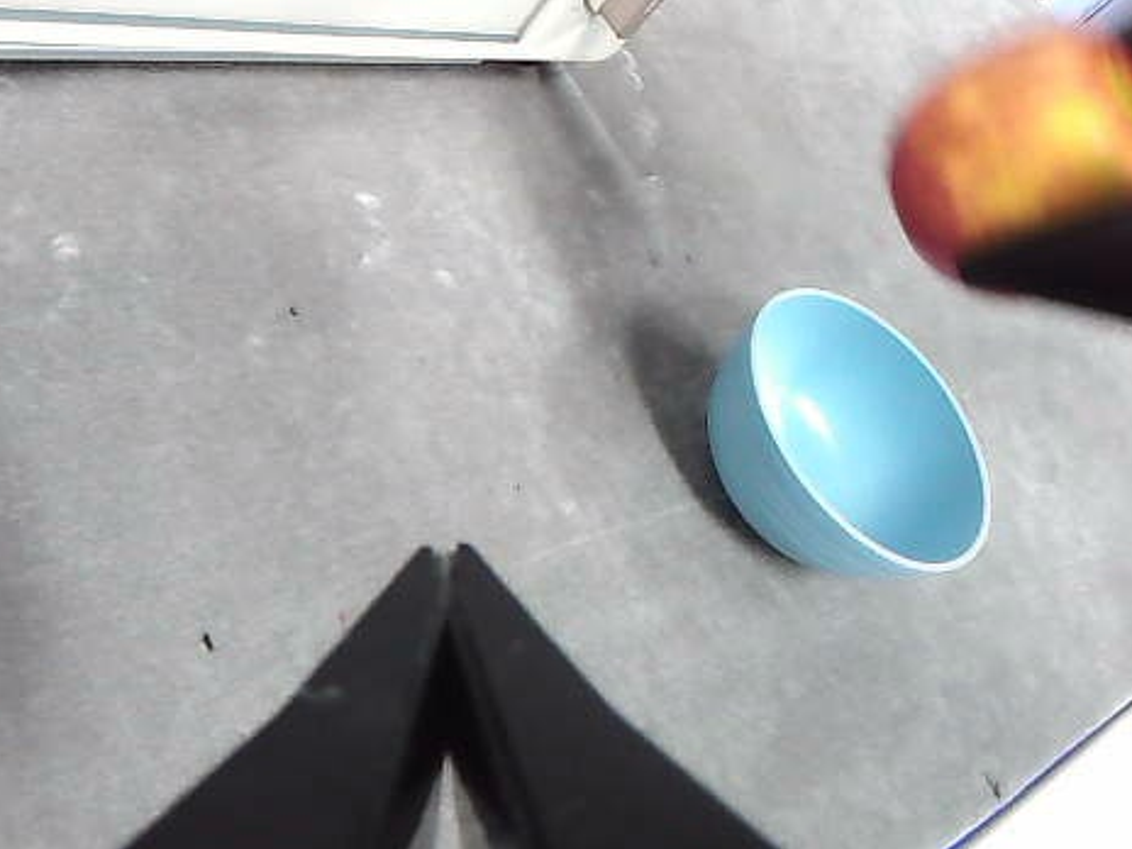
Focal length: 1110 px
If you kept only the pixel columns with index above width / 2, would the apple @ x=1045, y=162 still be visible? Yes.
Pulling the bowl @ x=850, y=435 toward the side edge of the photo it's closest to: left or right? Right.
